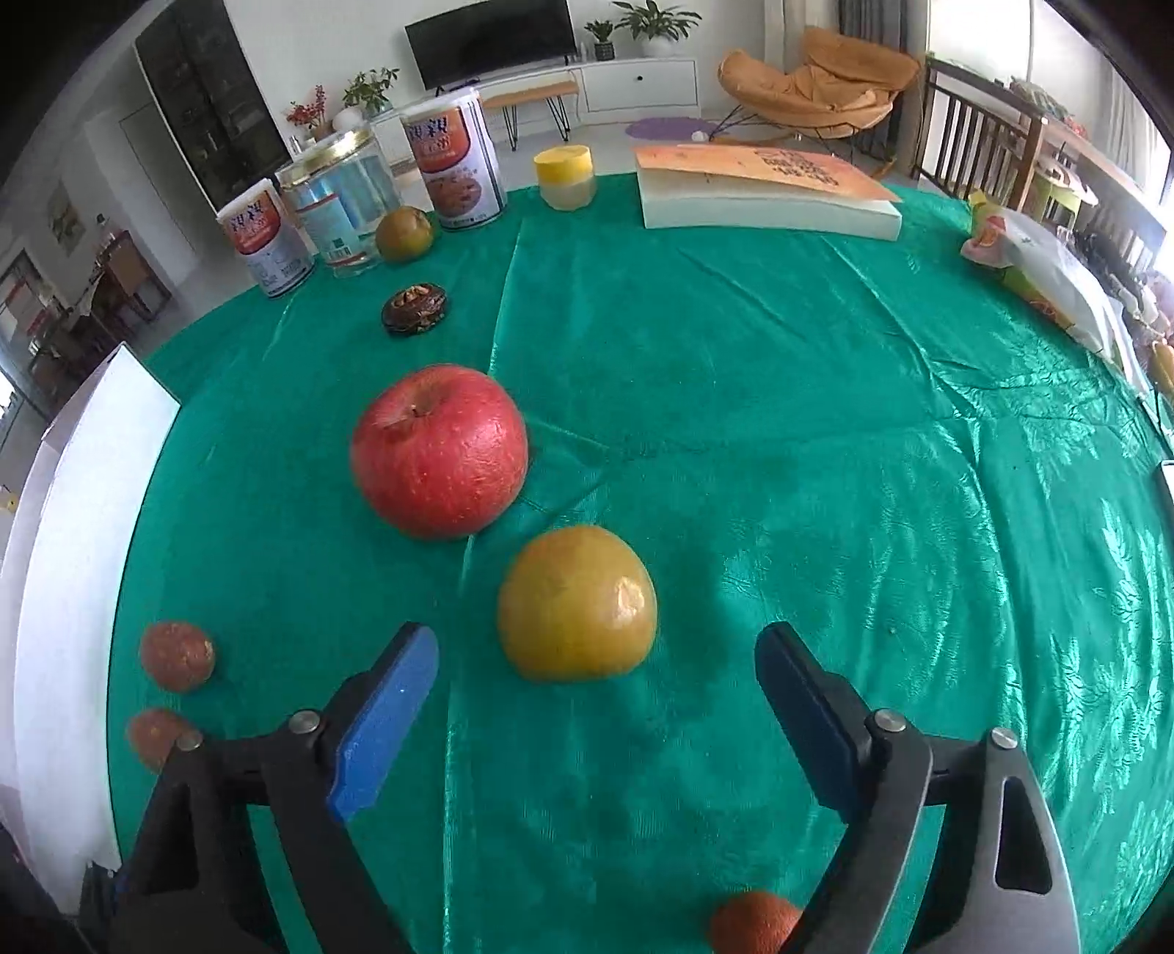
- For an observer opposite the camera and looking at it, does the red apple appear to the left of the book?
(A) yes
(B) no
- B
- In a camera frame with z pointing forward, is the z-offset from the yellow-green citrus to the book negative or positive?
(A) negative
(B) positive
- B
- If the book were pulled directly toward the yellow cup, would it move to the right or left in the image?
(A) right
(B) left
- B
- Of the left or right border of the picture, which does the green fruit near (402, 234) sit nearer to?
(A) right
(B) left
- B
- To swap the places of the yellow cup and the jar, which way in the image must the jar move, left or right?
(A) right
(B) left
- A
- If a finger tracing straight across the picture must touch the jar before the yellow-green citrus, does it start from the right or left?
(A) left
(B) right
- A
